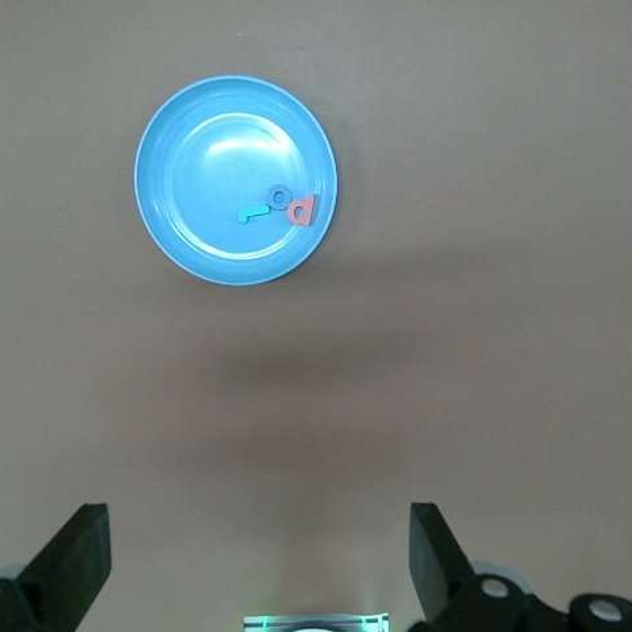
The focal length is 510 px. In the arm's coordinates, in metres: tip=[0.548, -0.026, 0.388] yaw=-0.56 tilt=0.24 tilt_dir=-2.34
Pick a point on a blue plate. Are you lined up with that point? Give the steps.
Blue plate: pixel (235, 165)
Where the gripper would land: (301, 265)
Offset right in the picture ~ -0.065 m
Offset up in the picture ~ 0.098 m
Picture right, in the arm's axes = (cos(yaw), sin(yaw)) = (cos(-0.56), sin(-0.56)) = (0.847, -0.531)
Picture up, in the arm's axes = (-sin(yaw), cos(yaw)) = (0.531, 0.847)
Move = offset right * picture right + offset up * picture up = -0.065 * (0.847, -0.531) + 0.098 * (0.531, 0.847) = (-0.003, 0.118) m
New position = tip + move = (0.548, -0.026) + (-0.003, 0.118) = (0.545, 0.092) m
Distance to move = sqrt((-0.003)**2 + 0.118**2) = 0.118 m
Lined up (within 0.02 m)? 0.118 >= 0.02, so no
